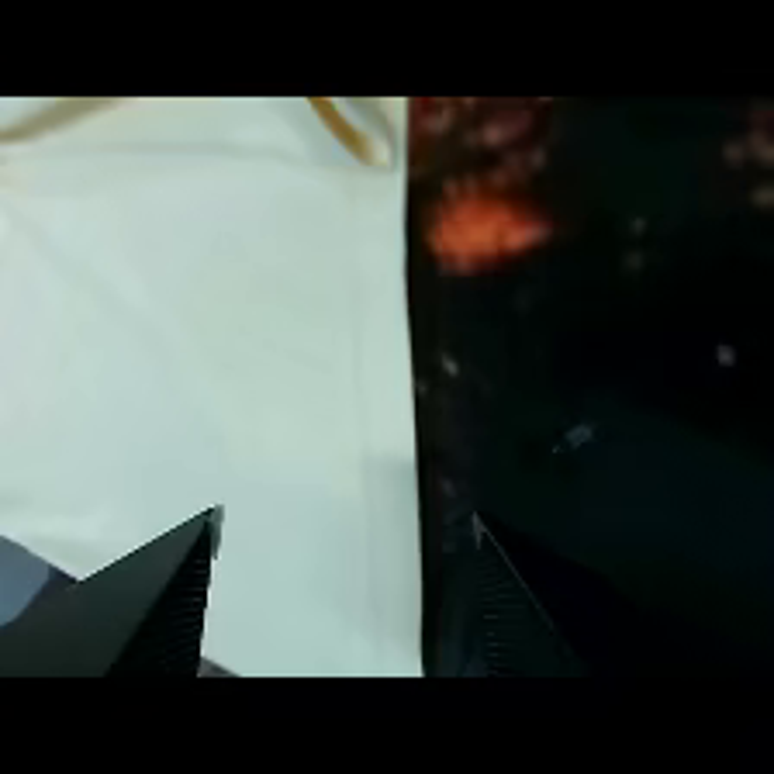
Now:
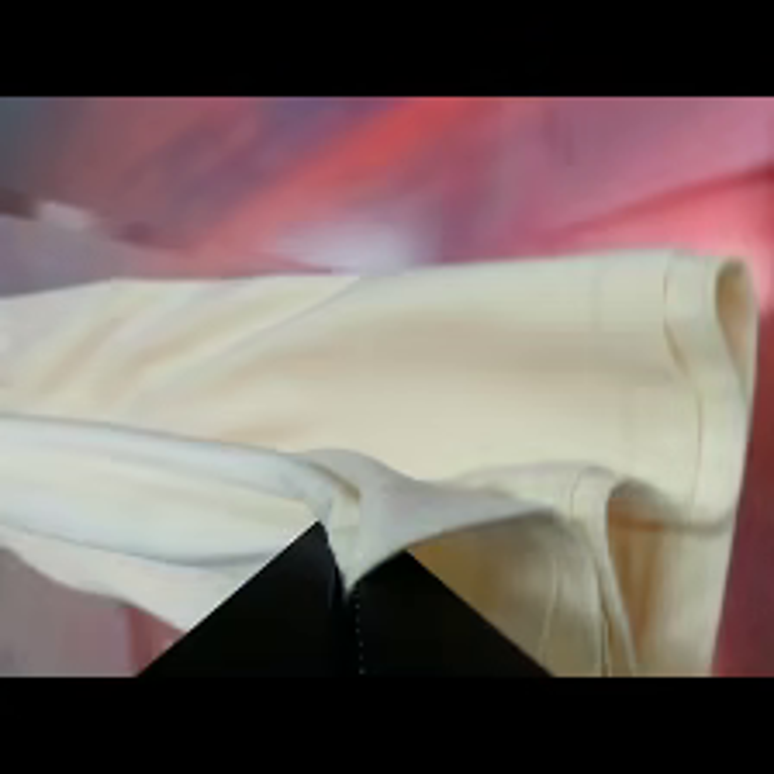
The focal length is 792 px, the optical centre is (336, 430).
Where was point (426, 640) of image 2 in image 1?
on the gripper
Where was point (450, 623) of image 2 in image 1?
on the gripper
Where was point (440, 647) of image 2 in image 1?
on the gripper
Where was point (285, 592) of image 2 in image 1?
on the gripper
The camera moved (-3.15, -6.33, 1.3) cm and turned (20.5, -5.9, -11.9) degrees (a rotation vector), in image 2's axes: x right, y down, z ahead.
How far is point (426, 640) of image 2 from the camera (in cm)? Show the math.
In image 1: it moves with the camera, so can't triangulate
Estimated depth ~ 13.0 cm
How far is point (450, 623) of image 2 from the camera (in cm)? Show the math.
In image 1: it moves with the camera, so can't triangulate
Estimated depth ~ 13.6 cm
